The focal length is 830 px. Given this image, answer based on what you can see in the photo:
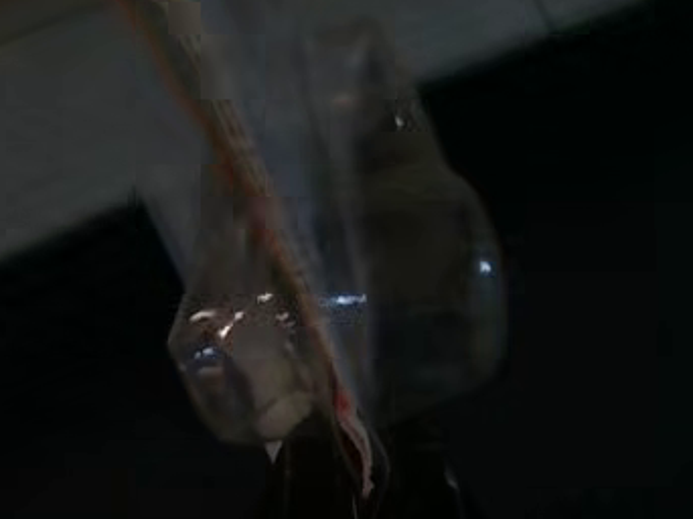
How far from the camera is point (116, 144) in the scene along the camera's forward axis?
26.69 inches

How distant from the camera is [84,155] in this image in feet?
2.199

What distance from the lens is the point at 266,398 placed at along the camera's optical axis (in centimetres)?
10.6

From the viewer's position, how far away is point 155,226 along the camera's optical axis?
25.97 inches

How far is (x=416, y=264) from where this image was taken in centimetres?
10.9

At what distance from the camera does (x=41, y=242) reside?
638 millimetres

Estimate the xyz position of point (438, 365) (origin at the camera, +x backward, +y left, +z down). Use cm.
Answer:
(-10.6, -1.2, 1.4)

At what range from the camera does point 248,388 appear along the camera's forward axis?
107 mm

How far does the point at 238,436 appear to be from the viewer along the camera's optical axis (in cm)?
11.2

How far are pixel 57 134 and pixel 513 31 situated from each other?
0.435 meters

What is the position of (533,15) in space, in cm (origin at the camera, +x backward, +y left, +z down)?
(-82.0, -17.7, -23.2)

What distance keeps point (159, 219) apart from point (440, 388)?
1.912 feet

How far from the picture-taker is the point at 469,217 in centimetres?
11.7

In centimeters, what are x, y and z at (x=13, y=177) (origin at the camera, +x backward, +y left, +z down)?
(-65.4, 27.2, -6.8)
